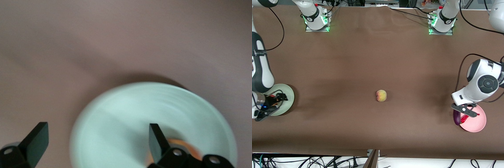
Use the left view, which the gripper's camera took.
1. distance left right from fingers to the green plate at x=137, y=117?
5.1 cm to the right
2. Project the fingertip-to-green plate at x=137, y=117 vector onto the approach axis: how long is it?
9.5 cm
